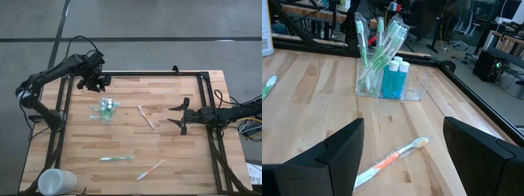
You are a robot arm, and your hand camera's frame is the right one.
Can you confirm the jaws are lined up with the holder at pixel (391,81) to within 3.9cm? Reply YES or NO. NO.
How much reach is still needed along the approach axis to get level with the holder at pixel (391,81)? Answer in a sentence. The remaining forward travel before the fingers are even with the holder at pixel (391,81) is 32.7cm.
